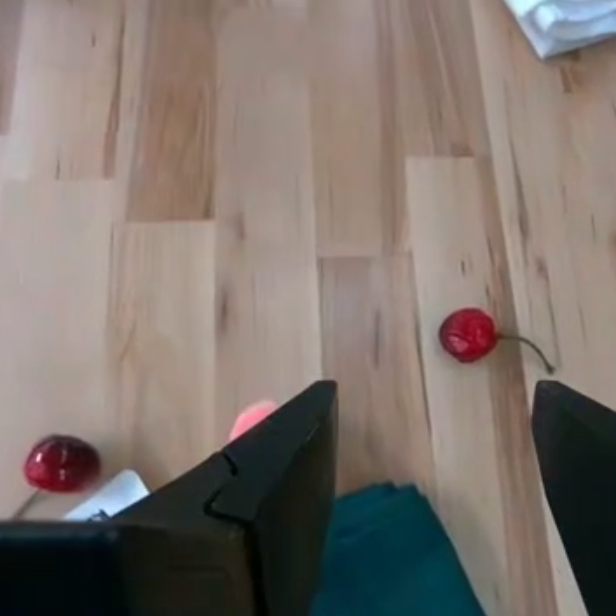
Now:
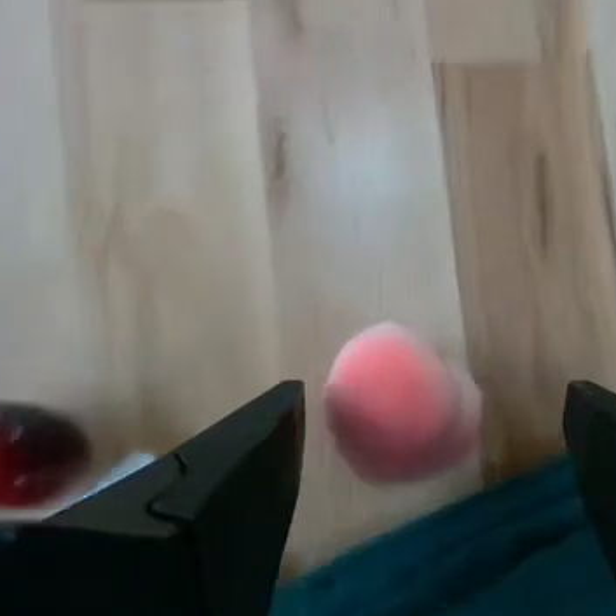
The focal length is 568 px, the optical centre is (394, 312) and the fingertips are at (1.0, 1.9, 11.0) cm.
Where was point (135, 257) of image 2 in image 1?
[139, 360]
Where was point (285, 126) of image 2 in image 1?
[229, 291]
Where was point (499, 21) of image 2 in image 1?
[358, 233]
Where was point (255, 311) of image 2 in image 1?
[202, 392]
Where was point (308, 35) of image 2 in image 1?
[248, 240]
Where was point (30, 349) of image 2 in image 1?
[74, 408]
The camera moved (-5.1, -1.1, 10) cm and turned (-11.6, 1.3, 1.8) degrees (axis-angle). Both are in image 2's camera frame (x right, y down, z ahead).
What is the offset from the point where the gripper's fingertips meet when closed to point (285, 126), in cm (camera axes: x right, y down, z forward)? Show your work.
Match in image 1: (229, 291)
Lens distortion: small
Corrected for the turn = (229, 291) rotated by (11.6, -1.3, -1.8) degrees = (208, 178)
Parallax in x = 208 - 285 = -77 px
Pixels from centre = 208 - 394 = -186 px
Depth = (focal length * move right - pixels from centre * move ahead) / parallax = (568 * (-5.1) - (-186) * 10) / (-77) = (-2896.8 - (-1860)) / (-77) = -1036.8 / (-77) = 13.5 cm
Right of the camera = (x - centre x) * depth / focal length = (285 - 394) * 13.5 / 568 = -2.6 cm
Down from the camera = (y - centre y) * depth / focal length = (126 - 312) * 13.5 / 568 = -4.4 cm
From the fingertips = (right, down, depth) - fingertips = (-2.6, -4.4, 13.5) - (1.0, 1.9, 11.0) = (-3.6, -6.3, 2.5) cm
Between the fingers? no
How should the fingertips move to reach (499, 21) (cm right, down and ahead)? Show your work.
Match in image 1: (358, 233)
Lens distortion: small
Corrected for the turn = (358, 233) rotated by (11.6, -1.3, -1.8) degrees = (338, 112)
Parallax in x = 338 - 499 = -161 px
Pixels from centre = 338 - 394 = -56 px
Depth = (focal length * move right - pixels from centre * move ahead) / parallax = (568 * (-5.1) - (-56) * 10) / (-161) = (-2896.8 - (-560)) / (-161) = -2336.8 / (-161) = 14.5 cm
Right of the camera = (x - centre x) * depth / focal length = (499 - 394) * 14.5 / 568 = 2.7 cm
Down from the camera = (y - centre y) * depth / focal length = (21 - 312) * 14.5 / 568 = -7.4 cm
From the fingertips = (right, down, depth) - fingertips = (2.7, -7.4, 14.5) - (1.0, 1.9, 11.0) = (1.7, -9.3, 3.5) cm
Between the fingers? no
